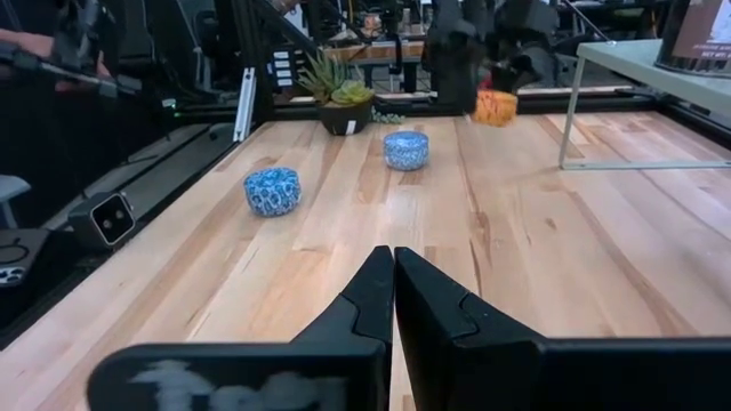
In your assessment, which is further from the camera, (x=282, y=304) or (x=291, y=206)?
(x=291, y=206)

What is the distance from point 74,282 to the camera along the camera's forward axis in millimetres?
340

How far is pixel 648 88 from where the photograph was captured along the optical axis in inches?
27.20

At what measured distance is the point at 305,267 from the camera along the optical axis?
34.0 centimetres

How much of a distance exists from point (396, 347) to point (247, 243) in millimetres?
199

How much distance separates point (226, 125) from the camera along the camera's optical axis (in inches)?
30.43

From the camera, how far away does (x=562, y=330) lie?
260 mm

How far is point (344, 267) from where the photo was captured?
33.8cm

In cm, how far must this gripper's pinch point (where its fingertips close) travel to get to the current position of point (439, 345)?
4.3

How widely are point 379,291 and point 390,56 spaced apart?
5.713 feet

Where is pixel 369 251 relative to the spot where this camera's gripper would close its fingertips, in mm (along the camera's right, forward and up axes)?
(-5, 247, -27)

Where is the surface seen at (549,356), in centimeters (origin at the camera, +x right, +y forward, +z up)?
(1.8, 3.5, -1.5)

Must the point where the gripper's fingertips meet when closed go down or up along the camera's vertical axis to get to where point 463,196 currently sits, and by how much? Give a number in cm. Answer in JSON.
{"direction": "up", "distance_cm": 2.7}

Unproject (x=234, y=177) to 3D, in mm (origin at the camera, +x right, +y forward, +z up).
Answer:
(-185, 530, 38)

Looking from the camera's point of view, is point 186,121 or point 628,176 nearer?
point 628,176

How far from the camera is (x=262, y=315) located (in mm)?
292

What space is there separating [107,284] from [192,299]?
0.093 meters

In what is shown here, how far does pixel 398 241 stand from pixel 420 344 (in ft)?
0.948

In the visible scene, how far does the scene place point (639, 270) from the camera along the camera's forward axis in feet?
1.009

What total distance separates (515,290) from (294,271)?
190mm

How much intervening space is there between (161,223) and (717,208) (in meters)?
0.602

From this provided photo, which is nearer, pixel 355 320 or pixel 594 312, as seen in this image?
pixel 355 320

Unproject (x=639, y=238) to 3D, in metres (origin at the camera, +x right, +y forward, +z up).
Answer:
(0.259, 0.346, -0.032)

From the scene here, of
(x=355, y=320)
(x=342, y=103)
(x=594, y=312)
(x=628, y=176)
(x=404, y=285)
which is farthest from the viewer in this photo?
(x=342, y=103)

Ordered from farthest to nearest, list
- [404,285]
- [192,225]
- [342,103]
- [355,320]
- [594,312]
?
1. [342,103]
2. [192,225]
3. [594,312]
4. [404,285]
5. [355,320]

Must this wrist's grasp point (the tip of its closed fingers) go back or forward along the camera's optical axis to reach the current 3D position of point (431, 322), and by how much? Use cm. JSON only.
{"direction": "back", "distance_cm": 3.8}

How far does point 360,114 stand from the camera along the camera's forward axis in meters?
0.639
